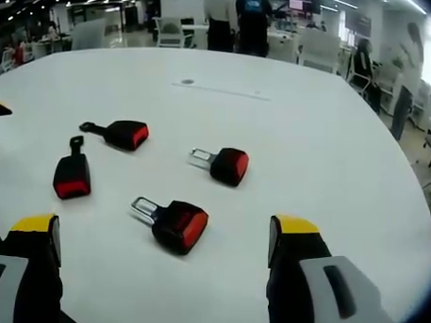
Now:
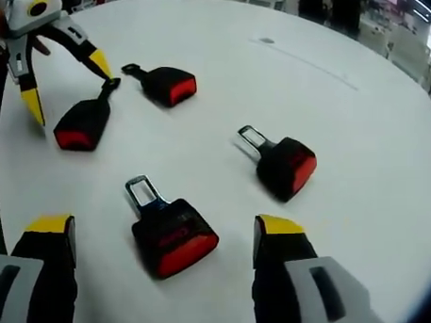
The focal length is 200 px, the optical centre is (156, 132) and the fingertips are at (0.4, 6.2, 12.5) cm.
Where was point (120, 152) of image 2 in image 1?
[110, 189]
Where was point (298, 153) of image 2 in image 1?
[234, 155]
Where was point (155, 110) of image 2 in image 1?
[122, 155]
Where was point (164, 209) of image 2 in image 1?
[166, 210]
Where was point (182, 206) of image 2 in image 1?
[177, 204]
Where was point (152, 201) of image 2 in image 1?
[156, 209]
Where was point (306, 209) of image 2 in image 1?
[252, 187]
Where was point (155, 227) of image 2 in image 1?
[166, 222]
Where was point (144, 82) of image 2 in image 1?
[106, 135]
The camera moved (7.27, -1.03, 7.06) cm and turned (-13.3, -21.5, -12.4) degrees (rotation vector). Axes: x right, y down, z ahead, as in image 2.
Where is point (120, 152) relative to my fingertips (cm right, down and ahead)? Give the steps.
Same point in image 1: (110, 189)
Lens distortion: small
Without the rotation = (110, 189) rotated by (13.3, 21.5, 12.4) degrees = (180, 138)
Shift in x = 180 − 120 = 60 px
Pixels from centre = 180 − 156 = 24 px
Depth = (focal length × move right − pixels from centre × move ahead) / shift = (200 × 7.27 − 24 × 7.06) / 60 = (1454 − 169.44) / 60 = 1284.56 / 60 = 21.4 cm
Right of the camera ≈ -4.0 cm
Down from the camera ≈ 2.1 cm
Offset = (right, down, depth) − fingertips = (-4.0, 2.1, 21.4) − (0.4, 6.2, 12.5) = (-4.4, -4.1, 8.9) cm
Would the fingertips close on that exact spot? no
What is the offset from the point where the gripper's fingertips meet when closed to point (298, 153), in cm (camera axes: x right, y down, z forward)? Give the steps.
Same point in image 1: (234, 155)
Lens distortion: too large to triangulate
Estimated depth ≈ 14.8 cm
Right of the camera ≈ 12.8 cm
Down from the camera ≈ 2.0 cm
Offset = (right, down, depth) − fingertips = (12.8, 2.0, 14.8) − (0.4, 6.2, 12.5) = (12.4, -4.2, 2.3) cm
Would the fingertips close on that exact spot? no
